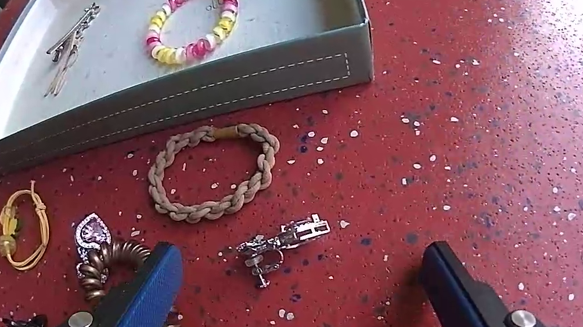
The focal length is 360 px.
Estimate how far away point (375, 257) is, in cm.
12.5
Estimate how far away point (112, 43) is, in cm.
22.0
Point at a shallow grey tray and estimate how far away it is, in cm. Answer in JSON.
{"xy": [114, 82], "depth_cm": 19.9}
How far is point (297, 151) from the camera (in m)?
0.153
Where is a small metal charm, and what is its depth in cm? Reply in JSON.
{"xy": [308, 229], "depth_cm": 12.0}
